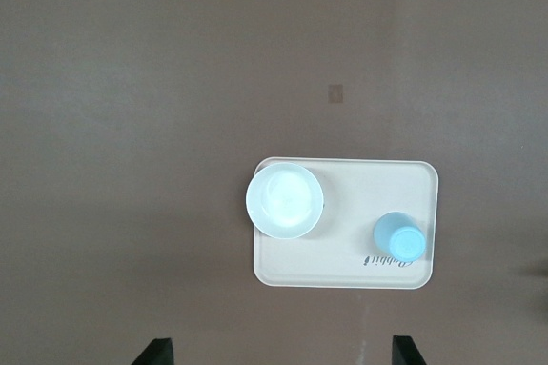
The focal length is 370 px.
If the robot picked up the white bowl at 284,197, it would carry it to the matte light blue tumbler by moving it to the right in the frame.
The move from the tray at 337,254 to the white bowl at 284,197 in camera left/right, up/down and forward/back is 0.089 meters to the left, 0.097 meters up and 0.031 meters back.
